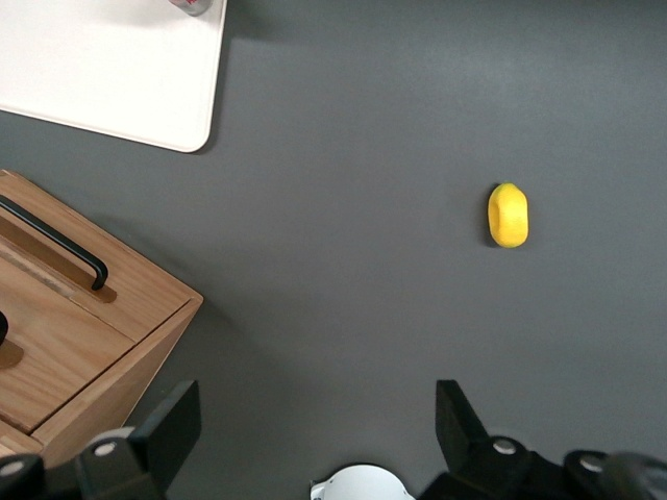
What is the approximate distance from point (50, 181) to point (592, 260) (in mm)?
779

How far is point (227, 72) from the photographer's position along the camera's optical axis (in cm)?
51.9

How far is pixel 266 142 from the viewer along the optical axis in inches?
21.28

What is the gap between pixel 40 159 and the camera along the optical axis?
1.853ft

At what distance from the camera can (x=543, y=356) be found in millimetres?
601

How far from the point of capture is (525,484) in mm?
86

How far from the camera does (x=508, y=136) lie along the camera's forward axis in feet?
1.711

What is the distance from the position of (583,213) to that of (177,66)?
1.885 feet

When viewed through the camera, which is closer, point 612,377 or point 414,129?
point 414,129

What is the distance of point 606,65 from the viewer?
493 mm

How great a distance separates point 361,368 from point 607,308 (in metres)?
0.370

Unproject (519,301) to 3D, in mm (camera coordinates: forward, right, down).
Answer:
(580, 263, 74)

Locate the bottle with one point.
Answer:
[195, 5]

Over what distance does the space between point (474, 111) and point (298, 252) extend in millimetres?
302

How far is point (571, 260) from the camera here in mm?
560

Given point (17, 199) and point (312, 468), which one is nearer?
point (17, 199)

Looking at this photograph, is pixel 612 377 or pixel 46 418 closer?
pixel 46 418

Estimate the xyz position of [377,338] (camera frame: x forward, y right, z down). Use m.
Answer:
(0.607, 0.060, 0.132)
